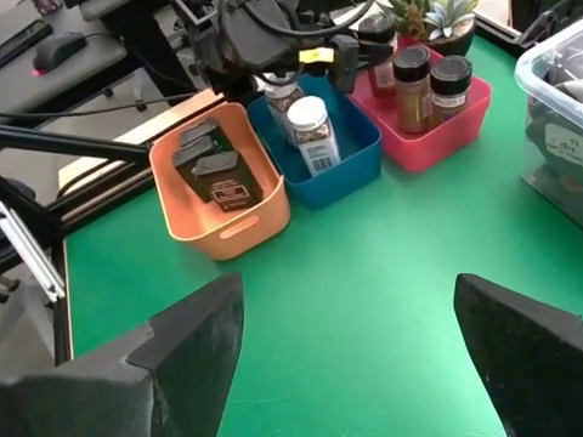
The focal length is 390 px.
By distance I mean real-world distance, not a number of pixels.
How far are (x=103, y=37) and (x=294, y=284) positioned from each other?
817 mm

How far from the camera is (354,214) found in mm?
492

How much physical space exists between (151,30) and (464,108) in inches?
25.74

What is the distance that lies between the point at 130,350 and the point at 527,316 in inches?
2.86

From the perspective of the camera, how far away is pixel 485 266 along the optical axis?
0.401 metres

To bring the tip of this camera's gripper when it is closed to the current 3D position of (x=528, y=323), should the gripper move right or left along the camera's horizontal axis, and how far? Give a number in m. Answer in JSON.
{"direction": "right", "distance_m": 0.029}

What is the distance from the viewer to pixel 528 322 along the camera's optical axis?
2.88 inches

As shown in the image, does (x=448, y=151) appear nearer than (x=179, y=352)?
No

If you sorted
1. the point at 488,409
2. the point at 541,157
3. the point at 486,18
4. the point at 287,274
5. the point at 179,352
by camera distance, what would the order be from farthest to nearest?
1. the point at 486,18
2. the point at 287,274
3. the point at 541,157
4. the point at 488,409
5. the point at 179,352

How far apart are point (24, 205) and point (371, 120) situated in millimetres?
504

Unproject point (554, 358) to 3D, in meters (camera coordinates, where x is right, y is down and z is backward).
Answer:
(0.047, 0.025, -0.067)

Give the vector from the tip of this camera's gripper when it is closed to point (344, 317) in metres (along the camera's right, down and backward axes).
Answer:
(0.040, 0.087, -0.312)

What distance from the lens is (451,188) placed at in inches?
18.45

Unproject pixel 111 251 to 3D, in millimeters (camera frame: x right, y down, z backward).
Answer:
(-263, 49, -591)

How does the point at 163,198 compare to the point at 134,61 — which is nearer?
the point at 163,198

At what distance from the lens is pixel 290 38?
381 mm

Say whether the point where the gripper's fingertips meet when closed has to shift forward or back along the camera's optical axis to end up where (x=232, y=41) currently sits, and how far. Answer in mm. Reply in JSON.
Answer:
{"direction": "forward", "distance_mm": 258}

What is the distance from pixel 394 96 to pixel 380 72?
4.7cm

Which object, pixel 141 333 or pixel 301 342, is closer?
pixel 141 333

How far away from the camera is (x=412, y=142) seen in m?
0.440

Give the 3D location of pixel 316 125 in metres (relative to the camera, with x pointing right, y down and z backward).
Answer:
(0.029, -0.106, -0.451)

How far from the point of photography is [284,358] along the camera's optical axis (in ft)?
1.359

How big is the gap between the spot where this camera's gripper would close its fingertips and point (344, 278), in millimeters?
344

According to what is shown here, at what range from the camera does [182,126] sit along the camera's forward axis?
57.2 cm

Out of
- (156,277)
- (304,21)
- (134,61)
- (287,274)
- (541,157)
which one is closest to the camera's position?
(541,157)

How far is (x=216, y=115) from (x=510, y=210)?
40.9 centimetres

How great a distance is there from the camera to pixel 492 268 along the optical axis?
397 millimetres
